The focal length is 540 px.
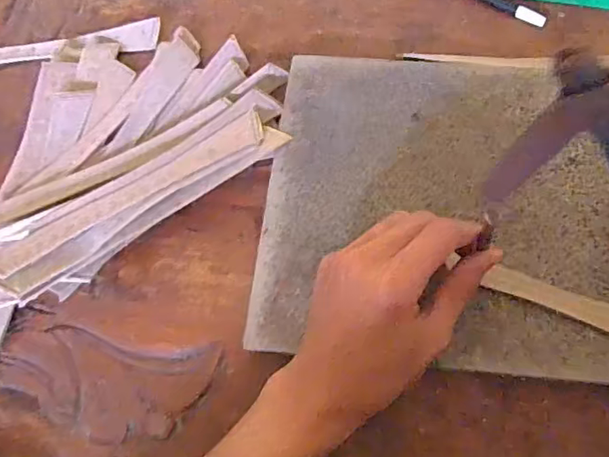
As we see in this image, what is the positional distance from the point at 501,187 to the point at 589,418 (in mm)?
153

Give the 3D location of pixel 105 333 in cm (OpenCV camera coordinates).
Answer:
(-12.3, 6.5, 38.2)

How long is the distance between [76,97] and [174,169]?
105 millimetres

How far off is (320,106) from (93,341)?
8.42 inches

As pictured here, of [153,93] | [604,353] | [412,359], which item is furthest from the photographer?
[153,93]

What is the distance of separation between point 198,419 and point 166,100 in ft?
0.724

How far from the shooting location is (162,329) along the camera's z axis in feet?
1.240

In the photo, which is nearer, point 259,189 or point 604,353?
point 604,353

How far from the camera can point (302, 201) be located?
368 millimetres

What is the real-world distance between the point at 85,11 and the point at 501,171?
1.164ft

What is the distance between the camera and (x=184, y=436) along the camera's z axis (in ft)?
1.173

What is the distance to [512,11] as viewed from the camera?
0.401m

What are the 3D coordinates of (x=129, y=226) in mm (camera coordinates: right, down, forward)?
(-109, -3, 375)

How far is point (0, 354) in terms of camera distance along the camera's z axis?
1.244 feet

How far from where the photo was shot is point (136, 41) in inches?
17.29

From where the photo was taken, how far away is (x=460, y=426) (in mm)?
331

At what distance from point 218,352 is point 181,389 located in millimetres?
31

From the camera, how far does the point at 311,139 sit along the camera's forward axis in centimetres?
38.2

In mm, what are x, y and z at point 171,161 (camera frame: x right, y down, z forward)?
(-87, -47, 386)

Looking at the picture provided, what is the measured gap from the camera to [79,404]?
0.373m

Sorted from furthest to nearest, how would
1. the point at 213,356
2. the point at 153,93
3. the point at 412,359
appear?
1. the point at 153,93
2. the point at 213,356
3. the point at 412,359

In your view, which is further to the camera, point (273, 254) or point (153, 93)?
point (153, 93)
